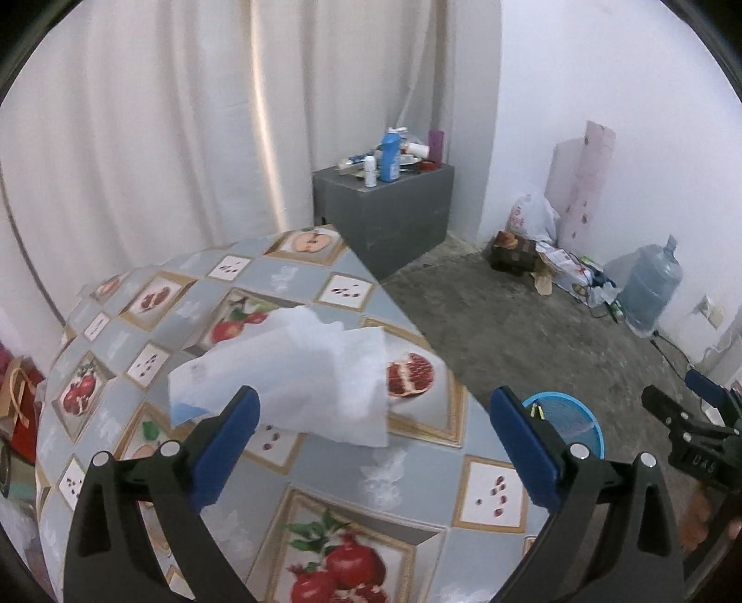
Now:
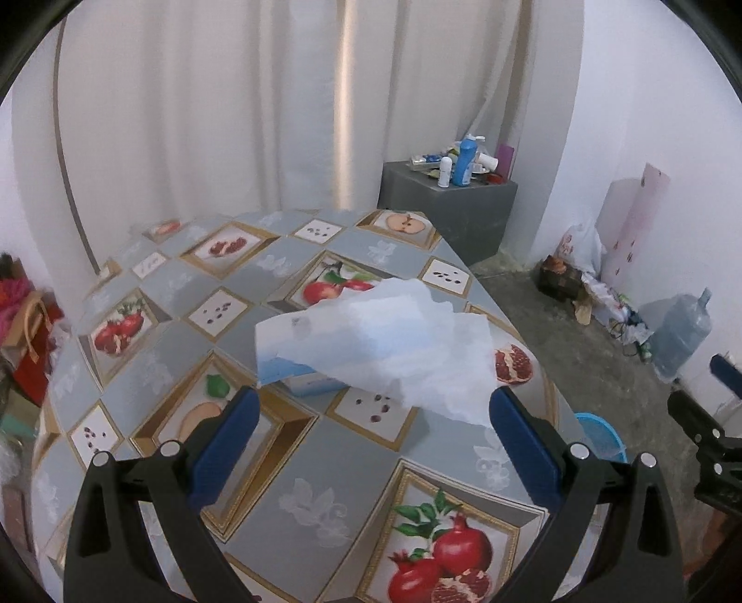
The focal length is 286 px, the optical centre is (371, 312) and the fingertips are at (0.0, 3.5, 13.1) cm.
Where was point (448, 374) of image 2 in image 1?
[331, 397]
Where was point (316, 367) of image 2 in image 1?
[210, 407]
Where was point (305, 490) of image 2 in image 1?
[217, 512]
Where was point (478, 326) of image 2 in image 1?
[369, 341]
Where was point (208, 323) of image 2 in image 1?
[141, 376]
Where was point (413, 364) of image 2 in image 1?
[296, 392]
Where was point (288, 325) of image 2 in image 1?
[189, 372]
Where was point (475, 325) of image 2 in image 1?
[365, 341]
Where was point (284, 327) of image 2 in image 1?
[186, 375]
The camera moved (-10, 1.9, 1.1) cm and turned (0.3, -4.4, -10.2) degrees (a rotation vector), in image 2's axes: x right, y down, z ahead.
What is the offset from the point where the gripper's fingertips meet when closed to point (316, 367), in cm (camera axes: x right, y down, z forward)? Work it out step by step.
In image 1: (210, 407)
Lens distortion: too large to triangulate
Depth by eye ≈ 22.6 cm
Right of the camera = (x − centre x) × depth ÷ focal length = (316 − 371) × 22.6 ÷ 286 = -4.3 cm
Down from the camera = (y − centre y) × depth ÷ focal length = (367 − 312) × 22.6 ÷ 286 = 4.3 cm
From the fingertips = (right, down, depth) − fingertips = (-4.3, 4.3, 22.6) − (0.0, 3.5, 13.1) = (-4.3, 0.8, 9.5) cm
Between the fingers? no
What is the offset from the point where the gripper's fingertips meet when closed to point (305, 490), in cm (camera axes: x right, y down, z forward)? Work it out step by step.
In image 1: (217, 512)
Lens distortion: too large to triangulate
Depth by eye ≈ 17.5 cm
Right of the camera ≈ -4.8 cm
Down from the camera ≈ 12.9 cm
From the fingertips = (right, down, depth) − fingertips = (-4.8, 12.9, 17.5) − (0.0, 3.5, 13.1) = (-4.8, 9.4, 4.4) cm
Between the fingers? no
